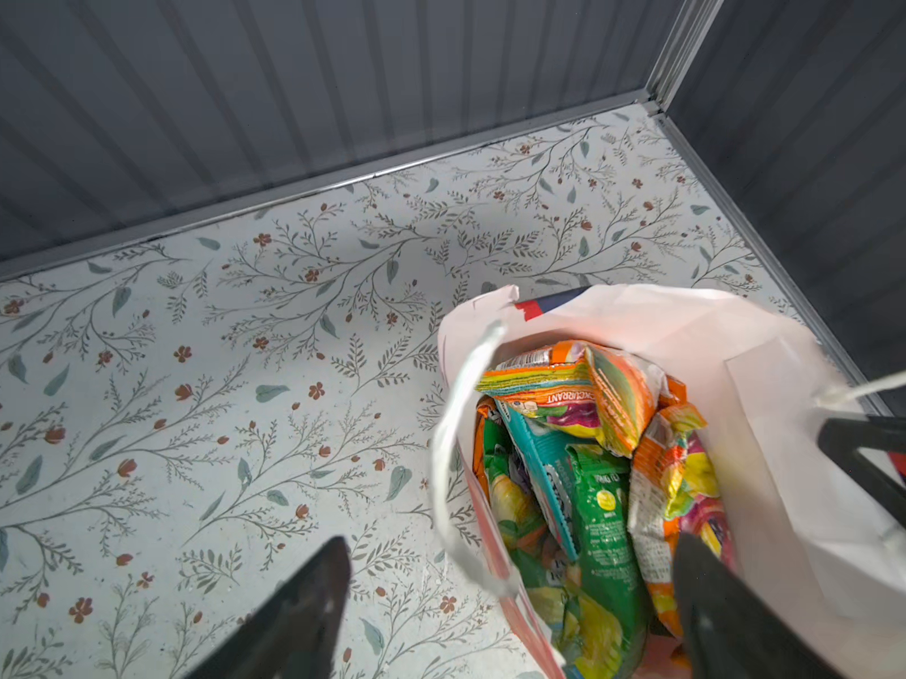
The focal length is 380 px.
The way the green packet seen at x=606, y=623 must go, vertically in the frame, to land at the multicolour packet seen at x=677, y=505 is up.
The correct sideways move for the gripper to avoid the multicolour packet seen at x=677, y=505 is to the left.
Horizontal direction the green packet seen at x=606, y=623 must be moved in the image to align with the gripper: left.
